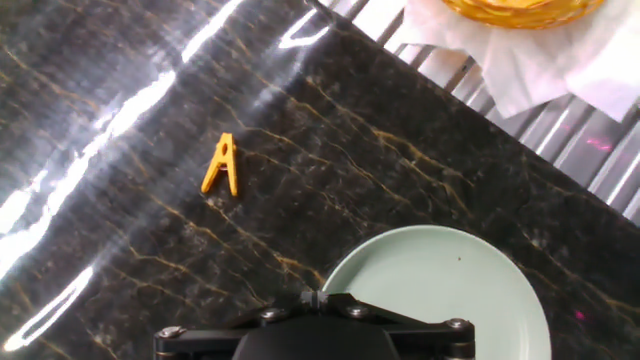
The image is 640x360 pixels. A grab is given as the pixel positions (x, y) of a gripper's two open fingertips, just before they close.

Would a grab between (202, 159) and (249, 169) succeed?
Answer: Yes

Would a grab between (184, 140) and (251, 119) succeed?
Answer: No

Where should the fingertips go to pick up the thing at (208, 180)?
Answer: [[197, 163], [249, 166]]

